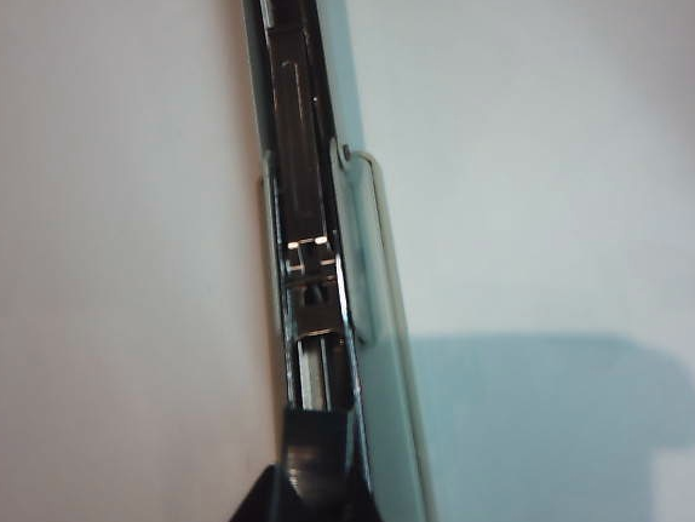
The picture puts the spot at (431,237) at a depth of 160mm.
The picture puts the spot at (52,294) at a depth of 174mm.
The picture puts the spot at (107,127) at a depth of 191mm.
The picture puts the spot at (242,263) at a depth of 167mm.
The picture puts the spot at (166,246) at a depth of 173mm.
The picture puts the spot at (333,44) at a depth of 187mm.
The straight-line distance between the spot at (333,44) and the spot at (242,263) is 81mm.
